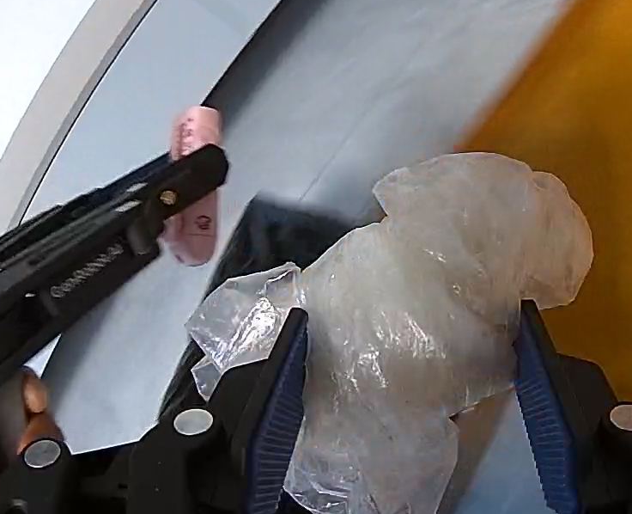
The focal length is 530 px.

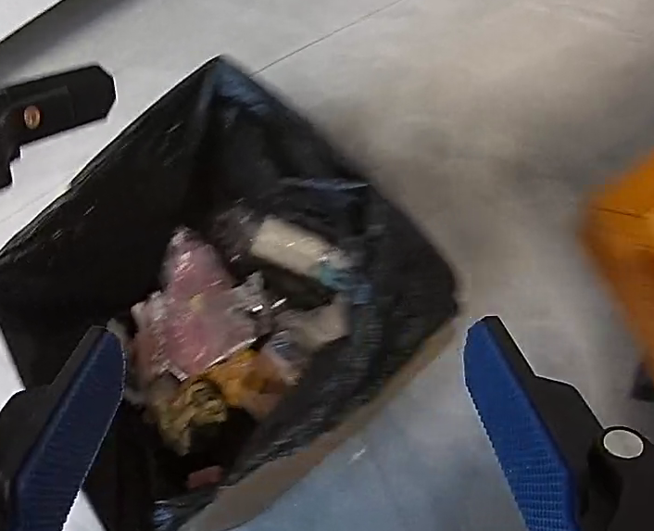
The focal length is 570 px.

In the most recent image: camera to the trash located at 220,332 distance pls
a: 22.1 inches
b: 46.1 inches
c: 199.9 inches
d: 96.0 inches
a
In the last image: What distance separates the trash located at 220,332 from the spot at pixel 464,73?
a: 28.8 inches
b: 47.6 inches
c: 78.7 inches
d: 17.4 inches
d
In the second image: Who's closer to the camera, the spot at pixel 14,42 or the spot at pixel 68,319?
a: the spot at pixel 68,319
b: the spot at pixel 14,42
a
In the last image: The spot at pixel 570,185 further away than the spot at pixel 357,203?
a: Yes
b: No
a
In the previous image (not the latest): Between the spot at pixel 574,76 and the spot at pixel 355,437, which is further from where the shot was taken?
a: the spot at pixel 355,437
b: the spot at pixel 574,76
b
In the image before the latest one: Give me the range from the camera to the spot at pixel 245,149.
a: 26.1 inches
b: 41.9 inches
b
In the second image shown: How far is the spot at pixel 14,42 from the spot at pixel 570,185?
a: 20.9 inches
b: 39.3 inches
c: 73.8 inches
b
